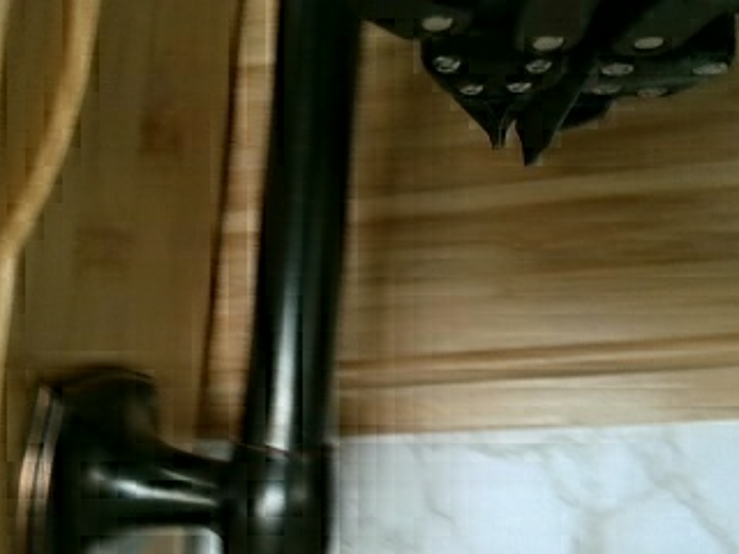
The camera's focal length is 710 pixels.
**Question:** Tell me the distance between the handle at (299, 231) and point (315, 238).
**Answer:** 0.4 centimetres

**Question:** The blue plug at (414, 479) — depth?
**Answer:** Not in view

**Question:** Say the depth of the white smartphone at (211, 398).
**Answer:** Not in frame

